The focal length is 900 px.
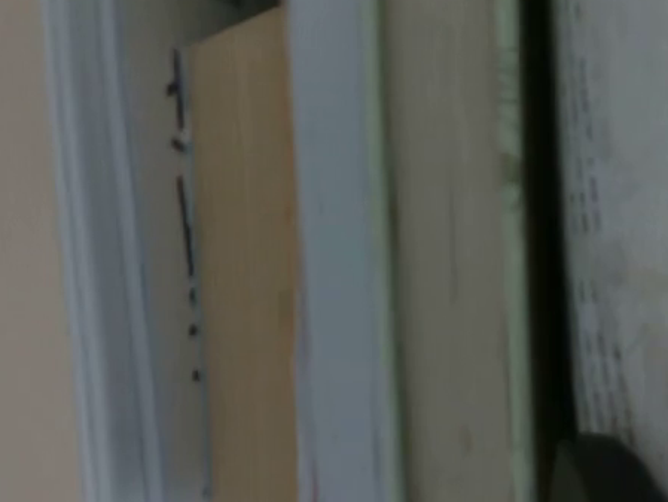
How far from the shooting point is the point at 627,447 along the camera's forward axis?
0.361 feet

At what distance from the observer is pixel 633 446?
0.356 ft

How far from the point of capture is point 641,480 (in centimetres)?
9.7

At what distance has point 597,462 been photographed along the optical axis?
102mm
